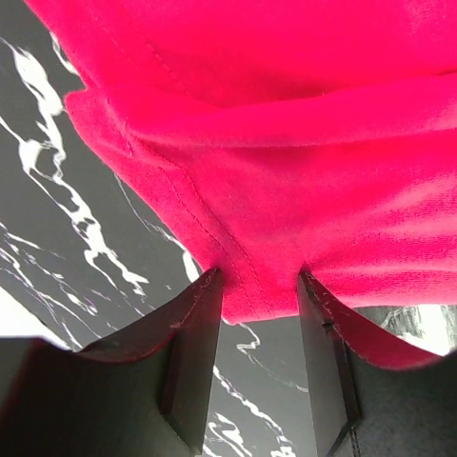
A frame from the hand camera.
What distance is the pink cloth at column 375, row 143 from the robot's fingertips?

Roughly 2.8 in.

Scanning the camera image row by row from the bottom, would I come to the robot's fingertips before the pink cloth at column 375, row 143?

Yes.

